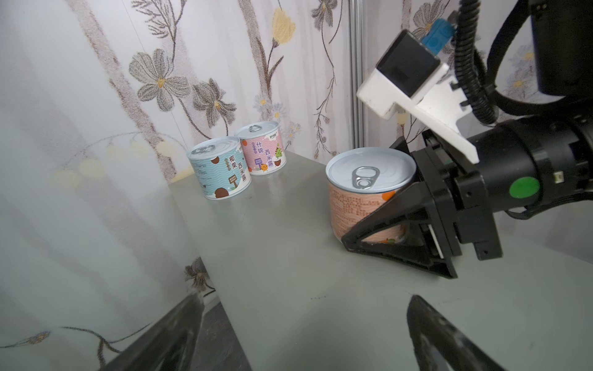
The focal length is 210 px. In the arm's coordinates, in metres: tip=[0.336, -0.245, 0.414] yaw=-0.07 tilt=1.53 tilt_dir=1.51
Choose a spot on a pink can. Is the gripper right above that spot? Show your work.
Pink can: at (260, 137)
Going straight down, the gripper lands at: (317, 365)
Offset right in the image ≈ -0.060 m
Offset up in the image ≈ 0.246 m
Image right, in the arm's axes = (cos(yaw), sin(yaw)) = (cos(-0.07), sin(-0.07)) = (0.998, -0.070)
Image up, in the arm's axes = (-sin(yaw), cos(yaw)) = (0.070, 0.998)
Move = offset right * image right + offset up * image up = -0.060 * (0.998, -0.070) + 0.246 * (0.070, 0.998) = (-0.043, 0.250) m
Goal = tip + move = (0.336, -0.245) + (-0.043, 0.250) = (0.293, 0.005) m
Distance to move = sqrt((-0.043)^2 + 0.250^2) = 0.254 m
Lined up (within 0.02 m)? 0.254 >= 0.02, so no
